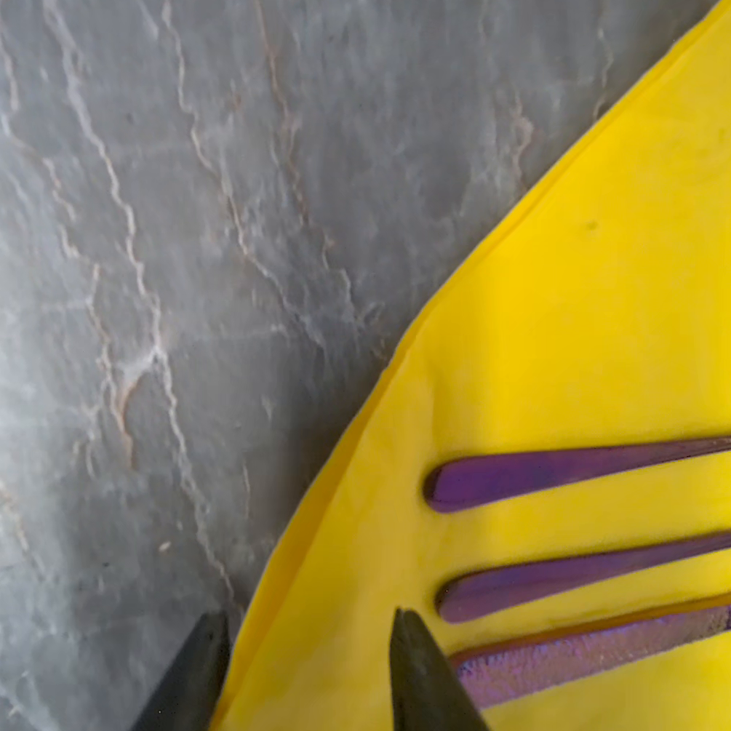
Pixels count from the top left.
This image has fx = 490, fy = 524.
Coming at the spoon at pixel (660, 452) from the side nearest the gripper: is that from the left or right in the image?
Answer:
Left.
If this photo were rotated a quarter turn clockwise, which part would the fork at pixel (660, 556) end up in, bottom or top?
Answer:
Bottom.
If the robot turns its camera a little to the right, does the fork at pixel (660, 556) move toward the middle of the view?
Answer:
Yes.
